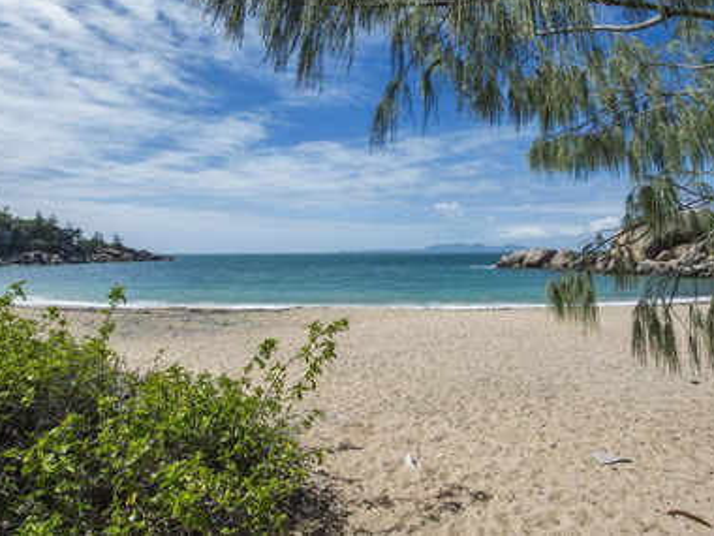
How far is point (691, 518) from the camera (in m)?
3.32
